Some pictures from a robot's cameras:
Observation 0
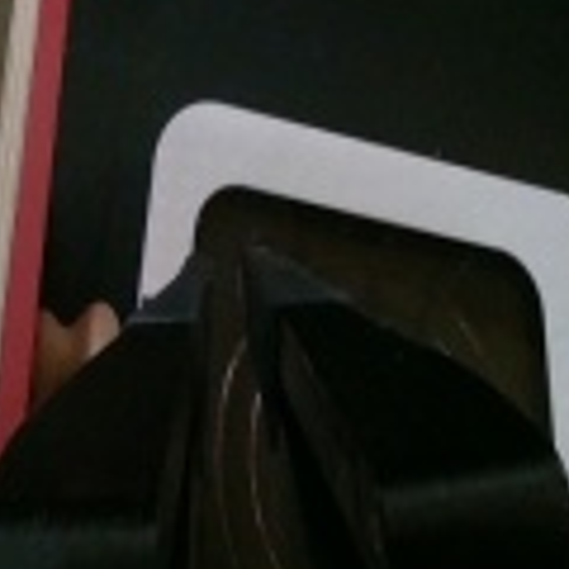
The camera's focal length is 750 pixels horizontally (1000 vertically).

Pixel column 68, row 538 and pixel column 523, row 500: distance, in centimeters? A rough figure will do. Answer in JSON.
{"estimate_cm": 4}

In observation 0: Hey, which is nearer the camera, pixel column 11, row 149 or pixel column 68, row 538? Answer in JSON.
{"estimate": "pixel column 68, row 538"}

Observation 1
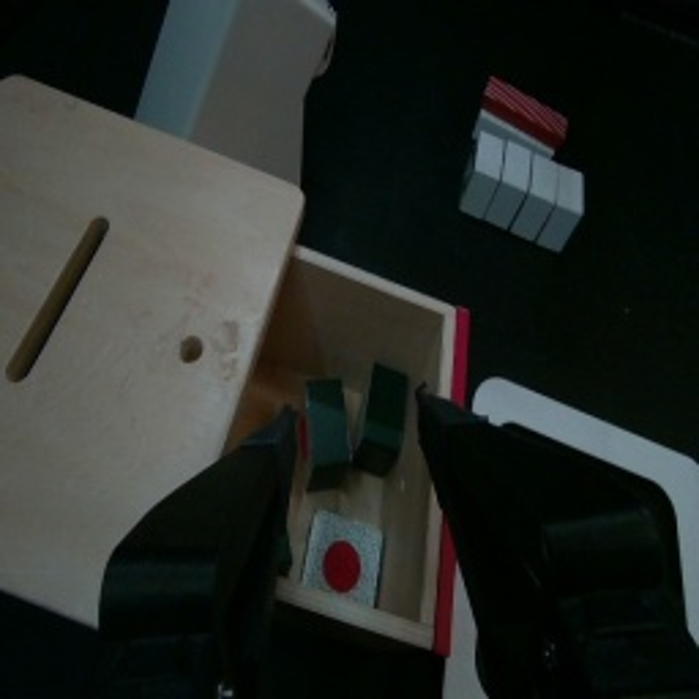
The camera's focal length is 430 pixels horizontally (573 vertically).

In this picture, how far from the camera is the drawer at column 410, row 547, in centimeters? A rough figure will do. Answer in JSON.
{"estimate_cm": 18}

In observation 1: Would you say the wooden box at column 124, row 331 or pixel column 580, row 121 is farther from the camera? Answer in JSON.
{"estimate": "pixel column 580, row 121"}

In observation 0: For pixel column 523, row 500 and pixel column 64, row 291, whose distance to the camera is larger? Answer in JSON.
{"estimate": "pixel column 64, row 291"}

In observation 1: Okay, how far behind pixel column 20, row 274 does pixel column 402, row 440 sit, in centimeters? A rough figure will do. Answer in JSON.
{"estimate_cm": 6}

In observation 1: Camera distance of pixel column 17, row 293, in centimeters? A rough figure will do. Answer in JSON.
{"estimate_cm": 16}

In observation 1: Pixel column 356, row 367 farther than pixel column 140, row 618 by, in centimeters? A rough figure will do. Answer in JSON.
{"estimate_cm": 18}

